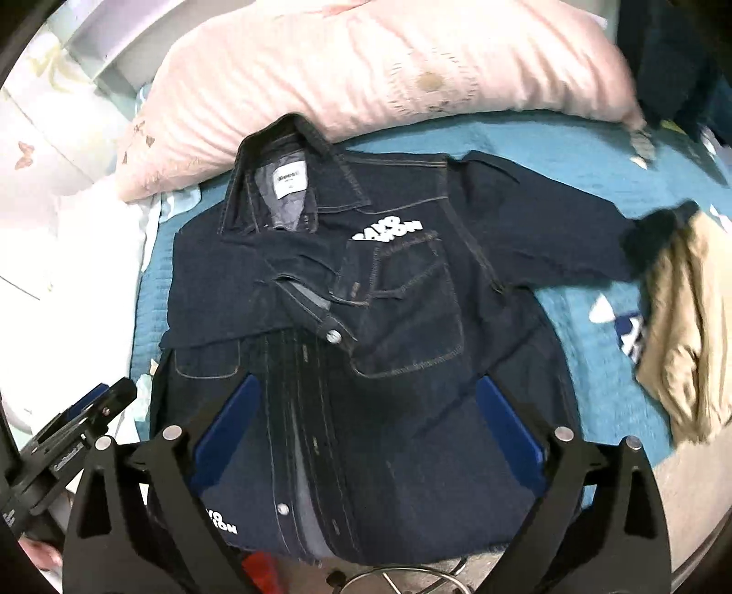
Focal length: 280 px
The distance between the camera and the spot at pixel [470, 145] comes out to 13.7 inches.
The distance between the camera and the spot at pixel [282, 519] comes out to 9.1 inches.
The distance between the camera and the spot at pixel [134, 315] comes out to 14.9 inches.
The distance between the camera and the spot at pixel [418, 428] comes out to 9.6 inches.
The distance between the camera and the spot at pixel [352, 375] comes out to 10.8 inches.
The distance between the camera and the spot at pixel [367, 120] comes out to 13.2 inches.
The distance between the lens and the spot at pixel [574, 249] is 9.8 inches.
